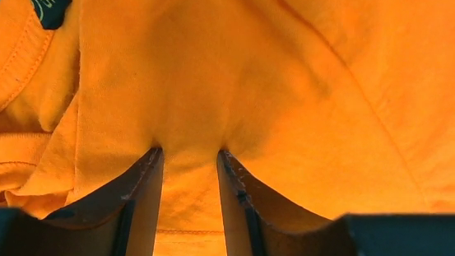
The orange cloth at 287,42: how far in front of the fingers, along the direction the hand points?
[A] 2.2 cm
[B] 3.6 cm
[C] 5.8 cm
A
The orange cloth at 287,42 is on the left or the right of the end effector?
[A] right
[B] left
A
